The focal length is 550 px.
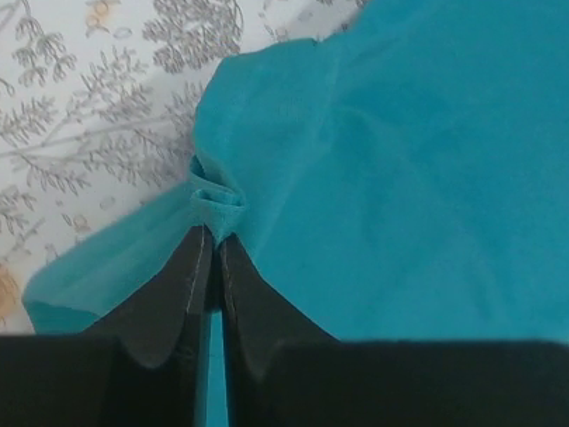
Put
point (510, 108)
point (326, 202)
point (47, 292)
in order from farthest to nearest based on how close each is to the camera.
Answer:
point (510, 108) → point (326, 202) → point (47, 292)

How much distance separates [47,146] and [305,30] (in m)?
0.15

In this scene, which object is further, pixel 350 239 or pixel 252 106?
pixel 350 239

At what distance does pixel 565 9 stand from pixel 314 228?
0.625ft

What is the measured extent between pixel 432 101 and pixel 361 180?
0.190ft

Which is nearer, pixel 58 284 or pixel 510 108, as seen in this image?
pixel 58 284

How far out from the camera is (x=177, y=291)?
98 millimetres

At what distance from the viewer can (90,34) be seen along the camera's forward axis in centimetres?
27.3

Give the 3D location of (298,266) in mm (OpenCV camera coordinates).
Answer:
(6, 27, 288)

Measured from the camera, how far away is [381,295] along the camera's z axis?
0.30 m

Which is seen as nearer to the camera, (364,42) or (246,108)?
(246,108)

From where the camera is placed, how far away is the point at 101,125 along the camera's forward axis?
0.27m

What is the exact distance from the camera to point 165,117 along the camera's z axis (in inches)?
11.04

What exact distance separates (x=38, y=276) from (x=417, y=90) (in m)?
0.22

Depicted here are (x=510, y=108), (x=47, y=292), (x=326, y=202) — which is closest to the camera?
(x=47, y=292)

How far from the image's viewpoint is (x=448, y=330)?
1.006 ft

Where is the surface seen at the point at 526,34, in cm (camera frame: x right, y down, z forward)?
(13.3, -10.0, 31.6)

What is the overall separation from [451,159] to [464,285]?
0.07 meters

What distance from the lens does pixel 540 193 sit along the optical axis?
319mm

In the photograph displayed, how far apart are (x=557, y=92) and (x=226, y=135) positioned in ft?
0.63

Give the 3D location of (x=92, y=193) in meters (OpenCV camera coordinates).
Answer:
(-0.098, -0.010, 0.272)

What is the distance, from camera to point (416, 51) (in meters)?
0.30

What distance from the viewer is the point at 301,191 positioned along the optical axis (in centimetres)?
28.6
